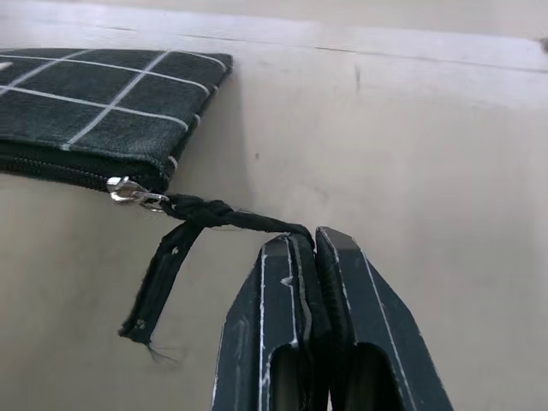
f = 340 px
<question>Please report the distance between the lens and pixel (400,201). Use centimeters.</question>
<answer>13.2</answer>
<question>Which is nearer to us in this shot, pixel (108,30) or pixel (32,114)?</question>
<answer>pixel (32,114)</answer>
<question>What's the camera depth reading for pixel (151,110), in centimeters?</question>
<answer>13.5</answer>
